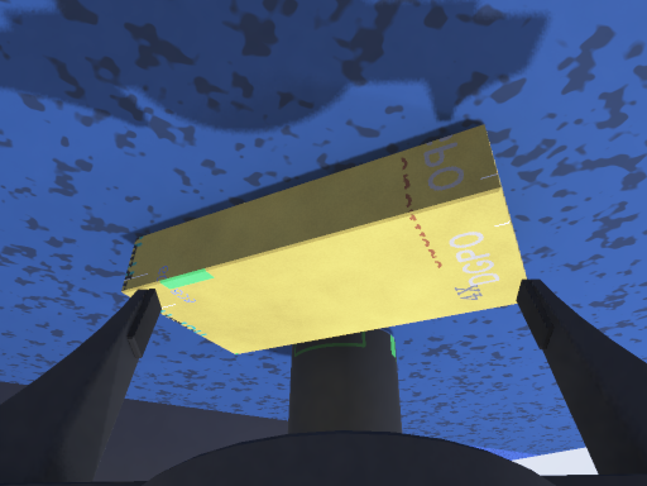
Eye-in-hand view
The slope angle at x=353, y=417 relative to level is 90 deg.
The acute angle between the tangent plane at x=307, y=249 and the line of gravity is 89 deg.
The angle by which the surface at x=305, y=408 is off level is 90 deg.
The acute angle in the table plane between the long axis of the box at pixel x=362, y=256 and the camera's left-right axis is 27 deg.
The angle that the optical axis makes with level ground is 33 deg.
